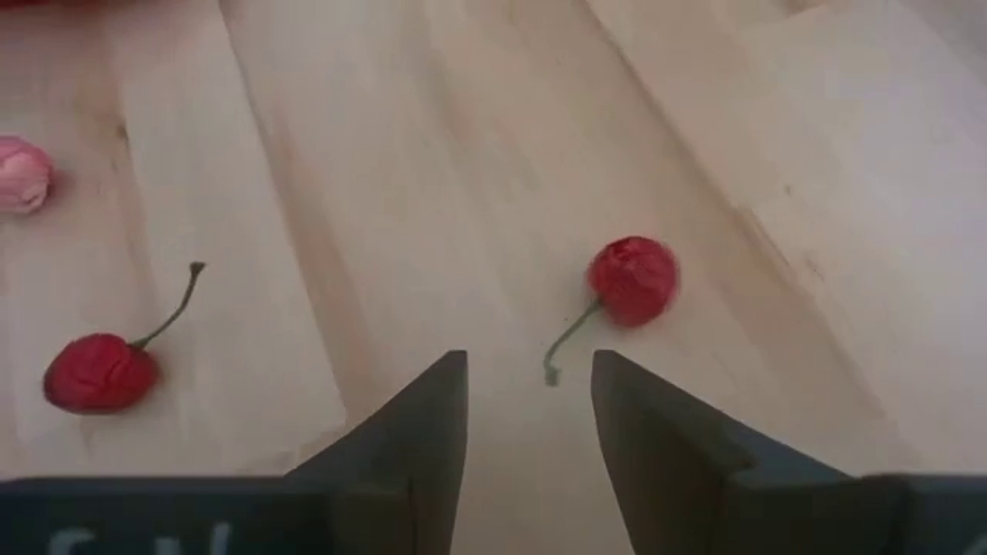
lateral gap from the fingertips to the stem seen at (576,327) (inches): 0.6 to the right
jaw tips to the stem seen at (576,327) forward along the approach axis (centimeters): 4.2
